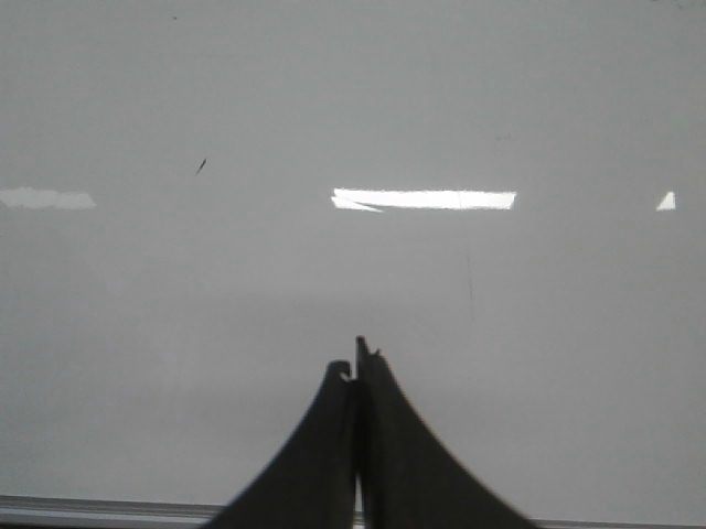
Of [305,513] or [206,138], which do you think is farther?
[206,138]

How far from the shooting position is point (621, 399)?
33.6 centimetres

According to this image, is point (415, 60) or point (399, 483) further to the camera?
point (415, 60)

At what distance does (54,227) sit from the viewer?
36.7 centimetres

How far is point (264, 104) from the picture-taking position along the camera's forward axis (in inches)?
14.12

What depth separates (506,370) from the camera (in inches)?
13.44

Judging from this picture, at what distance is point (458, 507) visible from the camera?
0.209 feet

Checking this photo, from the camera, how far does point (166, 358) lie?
35.8cm

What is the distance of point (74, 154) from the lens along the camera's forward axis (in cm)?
36.7

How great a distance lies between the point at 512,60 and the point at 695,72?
11.5 centimetres

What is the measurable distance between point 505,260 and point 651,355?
0.105m

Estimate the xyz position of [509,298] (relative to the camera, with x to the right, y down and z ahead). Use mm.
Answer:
(101, 29, 343)

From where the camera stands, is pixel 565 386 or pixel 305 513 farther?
pixel 565 386

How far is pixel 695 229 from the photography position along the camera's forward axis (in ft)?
1.119

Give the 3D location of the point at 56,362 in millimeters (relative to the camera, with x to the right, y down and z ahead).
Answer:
(-195, 74, 365)

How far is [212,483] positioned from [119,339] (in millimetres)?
111

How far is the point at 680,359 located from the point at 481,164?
6.70 inches

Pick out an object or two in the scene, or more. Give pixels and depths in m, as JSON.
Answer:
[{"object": "whiteboard", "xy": [496, 332], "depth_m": 0.343}]
